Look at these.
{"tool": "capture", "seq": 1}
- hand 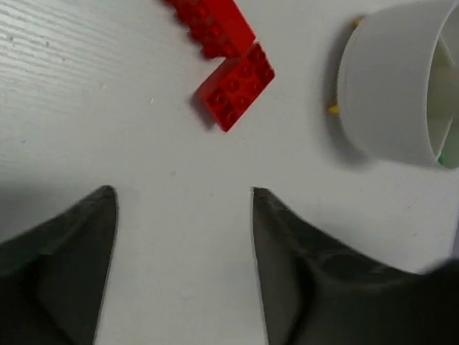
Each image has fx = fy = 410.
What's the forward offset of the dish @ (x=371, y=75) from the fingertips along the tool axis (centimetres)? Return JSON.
{"estimate_cm": 17.9}
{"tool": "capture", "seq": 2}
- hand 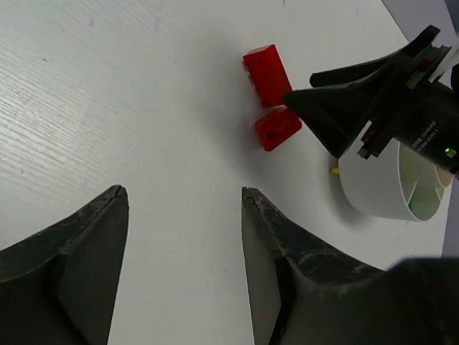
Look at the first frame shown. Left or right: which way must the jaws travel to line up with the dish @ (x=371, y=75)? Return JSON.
{"estimate": "right"}
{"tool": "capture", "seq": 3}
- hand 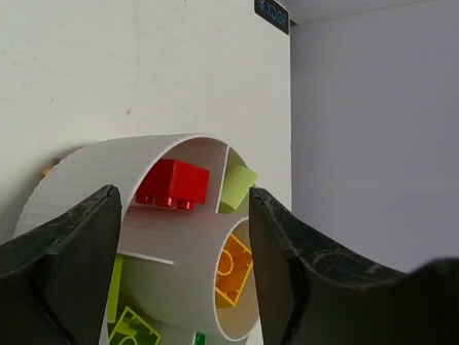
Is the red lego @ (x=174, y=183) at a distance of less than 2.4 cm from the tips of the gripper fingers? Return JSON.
{"estimate": false}
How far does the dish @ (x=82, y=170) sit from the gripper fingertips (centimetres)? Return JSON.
{"estimate_cm": 7.8}
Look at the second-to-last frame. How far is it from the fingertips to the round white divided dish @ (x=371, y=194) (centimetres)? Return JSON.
{"estimate_cm": 41.2}
